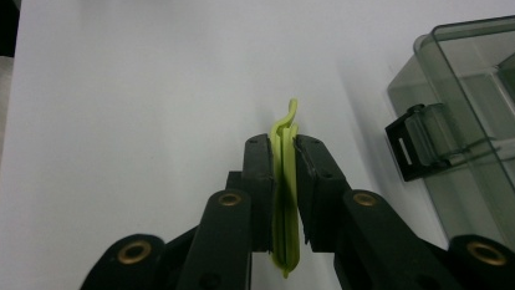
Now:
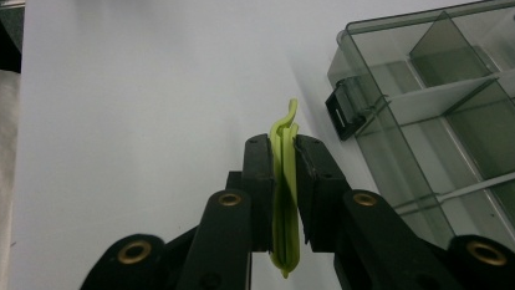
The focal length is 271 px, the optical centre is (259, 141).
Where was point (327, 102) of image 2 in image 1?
[388, 129]
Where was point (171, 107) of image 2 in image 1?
[187, 124]
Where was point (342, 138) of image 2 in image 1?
[406, 178]
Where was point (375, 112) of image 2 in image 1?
[470, 159]
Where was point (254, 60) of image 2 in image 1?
[293, 66]
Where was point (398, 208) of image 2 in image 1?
hidden
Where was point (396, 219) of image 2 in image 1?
on the gripper
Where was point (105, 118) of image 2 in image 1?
[106, 135]
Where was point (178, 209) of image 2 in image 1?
hidden
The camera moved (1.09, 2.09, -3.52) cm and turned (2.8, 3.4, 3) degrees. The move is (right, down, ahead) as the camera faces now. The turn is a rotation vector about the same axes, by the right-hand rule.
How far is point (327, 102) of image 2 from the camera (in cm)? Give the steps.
Same point in image 1: (388, 129)
Lens distortion: small
Corrected for the turn = (388, 129) rotated by (-2.8, -3.4, -3) degrees = (368, 136)
Disparity in x = 368 − 327 = 41 px
Pixels from centre = 368 − 259 = 109 px
Depth = (focal length × move right − pixels from centre × move ahead) ÷ disparity = (271 × 1.09 − 109 × (-3.52)) ÷ 41 = (295.39 − (-383.68)) ÷ 41 = 679.07 ÷ 41 = 16.6 cm
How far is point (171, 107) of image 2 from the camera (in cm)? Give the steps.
Same point in image 1: (187, 124)
Lens distortion: small
Corrected for the turn = (187, 124) rotated by (-2.8, -3.4, -3) degrees = (169, 141)
Disparity in y = 141 − 107 = 34 px
Pixels from centre = 141 − 141 = 0 px
Depth = (focal length × move down − pixels from centre × move ahead) ÷ disparity = (271 × 2.09 − 0 × (-3.52)) ÷ 34 = (566.39 − 0) ÷ 34 = 566.39 ÷ 34 = 16.7 cm
